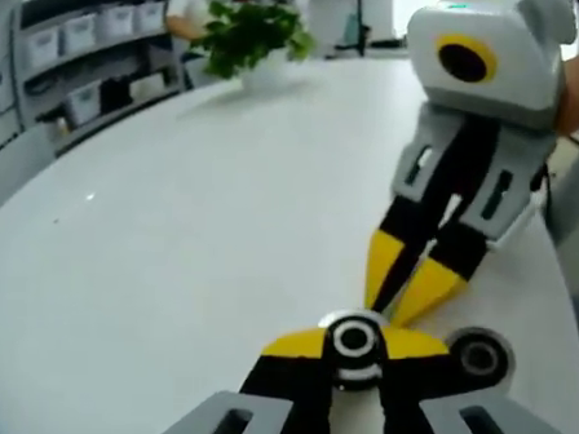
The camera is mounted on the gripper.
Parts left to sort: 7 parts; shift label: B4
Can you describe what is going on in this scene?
Two grippers with black and yellow fingertips meet over a white table, around a small round object with black and silver rings. A similar round object lies on the table beside them. Farther back there are a leafy green plant and shelves holding light-coloured bins.
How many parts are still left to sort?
There are 7 parts left to sort.
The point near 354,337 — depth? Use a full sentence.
In camera coordinates, the point near 354,337 has a depth of 5 inches.
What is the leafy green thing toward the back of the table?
A potted plant
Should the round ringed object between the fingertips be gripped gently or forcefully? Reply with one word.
Gently
